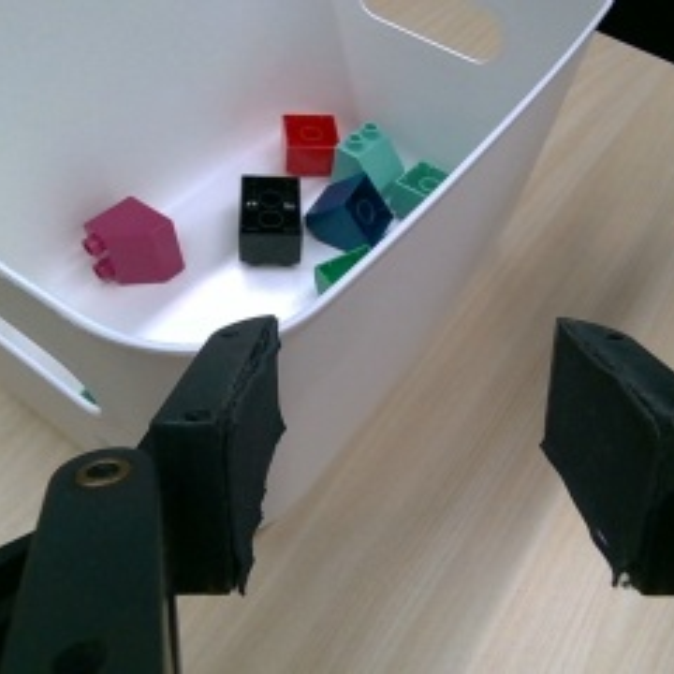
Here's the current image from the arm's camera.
Prompt: If the image centre were the origin and the x-axis pointed right, would the magenta brick at pixel column 133, row 240's x value be positive or negative?
Response: negative

Prompt: Would the magenta brick at pixel column 133, row 240 be in the half of this photo touching the neighbouring image if the neighbour went on the left?
Response: yes

